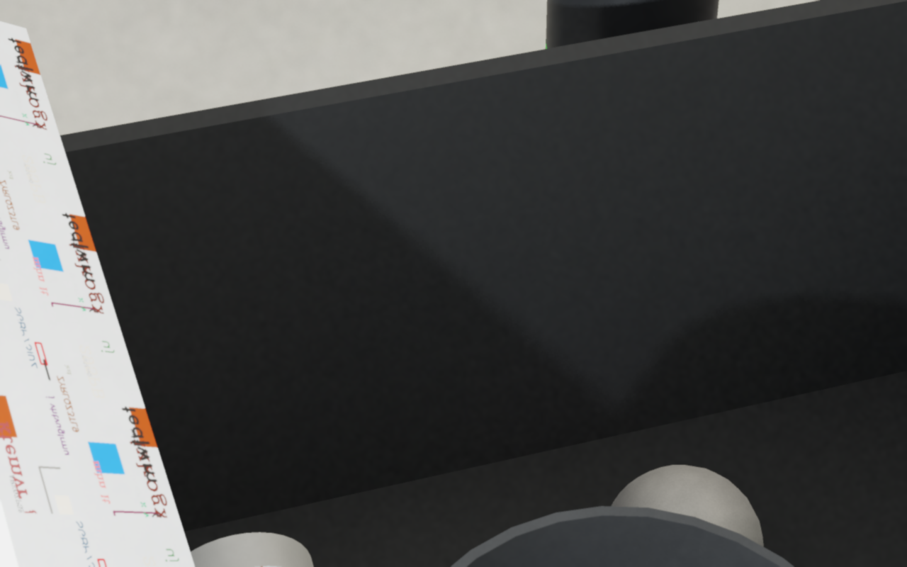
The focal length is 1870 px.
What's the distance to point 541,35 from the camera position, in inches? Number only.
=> 51.0
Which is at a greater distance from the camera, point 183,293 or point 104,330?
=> point 183,293
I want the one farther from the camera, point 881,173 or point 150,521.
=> point 881,173
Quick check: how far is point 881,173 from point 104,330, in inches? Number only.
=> 15.9
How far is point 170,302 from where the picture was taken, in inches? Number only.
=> 29.0
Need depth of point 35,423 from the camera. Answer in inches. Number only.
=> 18.9
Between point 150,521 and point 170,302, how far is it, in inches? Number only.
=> 10.0
